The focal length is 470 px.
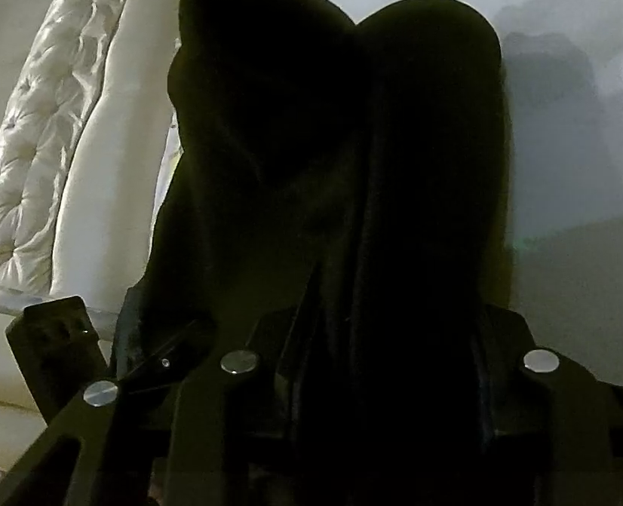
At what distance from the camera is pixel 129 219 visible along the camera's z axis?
3.791 feet

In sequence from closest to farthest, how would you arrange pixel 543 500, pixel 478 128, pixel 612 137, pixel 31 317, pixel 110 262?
pixel 543 500 → pixel 612 137 → pixel 478 128 → pixel 31 317 → pixel 110 262

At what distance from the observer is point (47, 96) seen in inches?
47.36

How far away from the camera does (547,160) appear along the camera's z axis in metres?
0.111

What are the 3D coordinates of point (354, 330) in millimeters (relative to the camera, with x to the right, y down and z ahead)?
(9, 17, 102)

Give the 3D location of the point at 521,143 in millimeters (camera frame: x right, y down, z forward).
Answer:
(60, -30, 120)

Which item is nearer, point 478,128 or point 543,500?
point 543,500

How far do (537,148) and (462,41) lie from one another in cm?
3.8

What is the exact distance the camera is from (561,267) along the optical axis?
105 millimetres

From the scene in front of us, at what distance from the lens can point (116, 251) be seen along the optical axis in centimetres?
113.1

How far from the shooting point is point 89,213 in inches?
44.59

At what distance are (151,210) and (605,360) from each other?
119.8 centimetres

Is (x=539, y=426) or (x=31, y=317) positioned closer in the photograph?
(x=539, y=426)

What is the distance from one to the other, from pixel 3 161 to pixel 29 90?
24.4 centimetres

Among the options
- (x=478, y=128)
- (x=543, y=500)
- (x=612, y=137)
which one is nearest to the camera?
(x=543, y=500)

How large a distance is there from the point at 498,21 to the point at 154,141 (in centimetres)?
120.9

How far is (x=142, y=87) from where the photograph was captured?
1.229 metres

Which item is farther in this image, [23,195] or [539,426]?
[23,195]

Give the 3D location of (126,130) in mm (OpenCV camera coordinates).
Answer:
(-531, -315, 1197)

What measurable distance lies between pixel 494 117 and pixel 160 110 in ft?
4.141

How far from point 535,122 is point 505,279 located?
4.6 cm

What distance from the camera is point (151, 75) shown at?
1.240 m

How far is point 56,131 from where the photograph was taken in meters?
1.182
